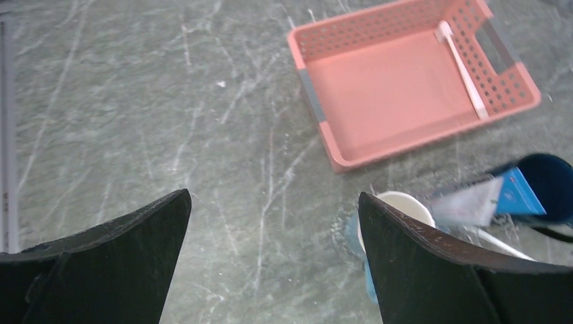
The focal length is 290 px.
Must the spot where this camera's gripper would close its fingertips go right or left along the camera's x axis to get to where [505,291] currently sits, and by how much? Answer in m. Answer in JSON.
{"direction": "right", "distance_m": 0.045}

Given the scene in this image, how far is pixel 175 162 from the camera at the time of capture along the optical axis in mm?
436

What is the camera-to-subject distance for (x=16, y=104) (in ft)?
1.50

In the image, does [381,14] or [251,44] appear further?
[251,44]

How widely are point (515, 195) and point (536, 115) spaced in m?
0.28

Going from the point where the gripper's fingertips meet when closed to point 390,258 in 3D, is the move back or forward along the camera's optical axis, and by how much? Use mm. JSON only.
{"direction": "back", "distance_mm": 45}

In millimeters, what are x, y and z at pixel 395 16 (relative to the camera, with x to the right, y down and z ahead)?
(168, -225, 441)

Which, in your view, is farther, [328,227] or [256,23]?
[256,23]

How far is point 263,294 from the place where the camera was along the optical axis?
39.0 centimetres

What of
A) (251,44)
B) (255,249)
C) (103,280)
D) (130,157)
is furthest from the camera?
(251,44)

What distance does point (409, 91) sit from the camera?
47.2cm

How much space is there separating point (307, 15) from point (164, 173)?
360mm

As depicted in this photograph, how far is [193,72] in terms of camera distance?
0.48m

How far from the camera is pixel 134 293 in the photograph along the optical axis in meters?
0.10

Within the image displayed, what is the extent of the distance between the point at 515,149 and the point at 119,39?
0.67 meters

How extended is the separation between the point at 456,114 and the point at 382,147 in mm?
137

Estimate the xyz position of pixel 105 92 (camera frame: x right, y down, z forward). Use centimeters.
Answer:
(-29.0, -11.5, 46.4)

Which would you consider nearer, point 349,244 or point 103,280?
point 103,280

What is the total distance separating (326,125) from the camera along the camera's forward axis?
0.37m

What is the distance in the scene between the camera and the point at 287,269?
39.9 centimetres

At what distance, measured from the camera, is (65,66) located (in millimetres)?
476

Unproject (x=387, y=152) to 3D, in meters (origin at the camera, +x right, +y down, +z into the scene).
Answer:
(0.126, -0.014, 0.360)

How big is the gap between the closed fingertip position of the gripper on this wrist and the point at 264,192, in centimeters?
27.9

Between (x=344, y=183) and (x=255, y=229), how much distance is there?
146mm

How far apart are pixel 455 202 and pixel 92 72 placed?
0.56 metres

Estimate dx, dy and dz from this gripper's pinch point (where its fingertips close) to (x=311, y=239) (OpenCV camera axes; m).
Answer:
(0.042, 0.089, 0.261)

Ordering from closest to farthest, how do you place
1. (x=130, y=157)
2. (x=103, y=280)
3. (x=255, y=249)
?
1. (x=103, y=280)
2. (x=255, y=249)
3. (x=130, y=157)
